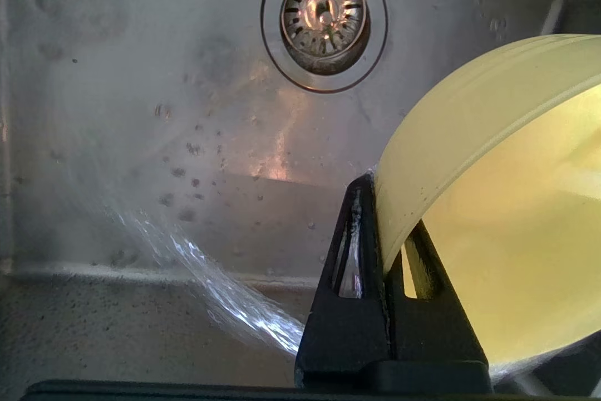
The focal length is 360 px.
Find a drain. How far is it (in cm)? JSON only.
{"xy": [326, 34], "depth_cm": 33.8}
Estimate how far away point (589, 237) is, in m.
0.164
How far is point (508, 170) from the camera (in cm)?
16.5
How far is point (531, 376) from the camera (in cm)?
36.4
